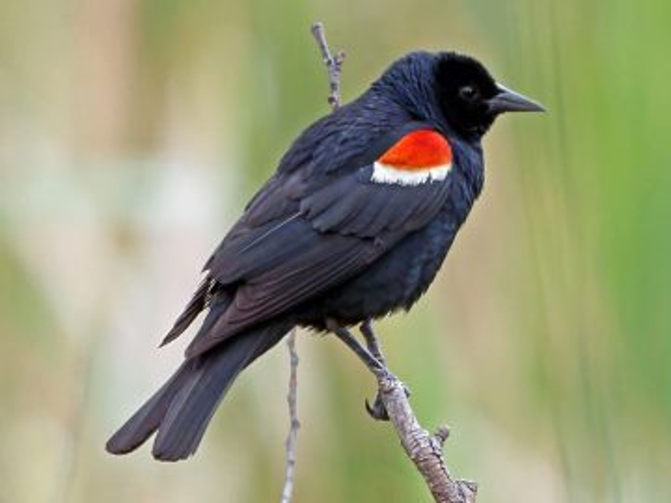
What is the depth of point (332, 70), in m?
6.174
